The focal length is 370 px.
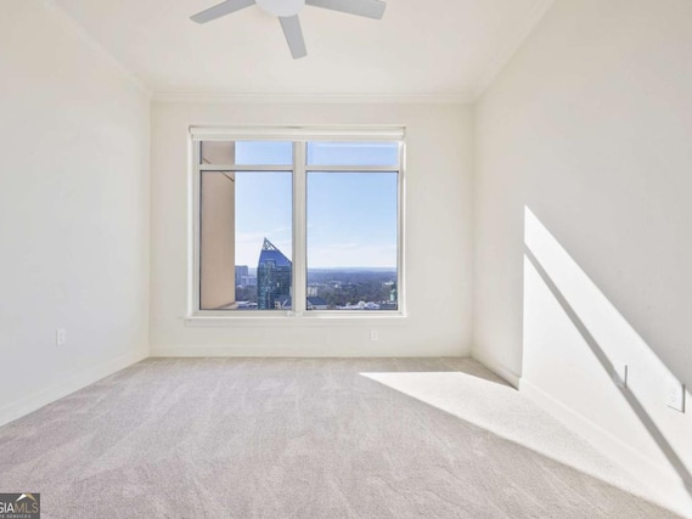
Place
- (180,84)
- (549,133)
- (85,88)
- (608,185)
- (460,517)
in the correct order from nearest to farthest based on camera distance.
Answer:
(460,517) → (608,185) → (549,133) → (85,88) → (180,84)

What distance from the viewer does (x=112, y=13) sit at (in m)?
2.61

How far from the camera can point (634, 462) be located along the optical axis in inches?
68.4

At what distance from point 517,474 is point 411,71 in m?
3.13

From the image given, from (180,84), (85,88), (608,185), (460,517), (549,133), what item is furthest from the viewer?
(180,84)

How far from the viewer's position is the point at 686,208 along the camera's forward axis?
1.48 meters

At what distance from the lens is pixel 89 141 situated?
9.78ft

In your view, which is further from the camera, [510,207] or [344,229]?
[344,229]

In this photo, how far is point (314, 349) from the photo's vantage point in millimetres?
3851

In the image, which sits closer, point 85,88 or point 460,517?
point 460,517

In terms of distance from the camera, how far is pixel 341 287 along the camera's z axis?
4052 mm

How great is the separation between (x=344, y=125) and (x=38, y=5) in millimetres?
2450

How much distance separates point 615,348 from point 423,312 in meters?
2.08

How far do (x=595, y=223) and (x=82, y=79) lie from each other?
146 inches

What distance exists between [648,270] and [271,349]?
10.4 feet

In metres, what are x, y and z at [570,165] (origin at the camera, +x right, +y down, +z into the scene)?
(1.37, -0.57, 2.23)

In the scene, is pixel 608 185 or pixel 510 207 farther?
pixel 510 207

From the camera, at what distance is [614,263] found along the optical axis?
1.87 m

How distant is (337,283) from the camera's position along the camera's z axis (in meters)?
4.05

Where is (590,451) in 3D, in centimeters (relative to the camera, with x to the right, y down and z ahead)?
(129, 101, 194)

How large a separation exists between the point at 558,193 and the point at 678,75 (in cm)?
91

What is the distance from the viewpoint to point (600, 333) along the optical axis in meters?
1.96

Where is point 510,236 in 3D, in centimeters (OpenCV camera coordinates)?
(135, -19, 304)
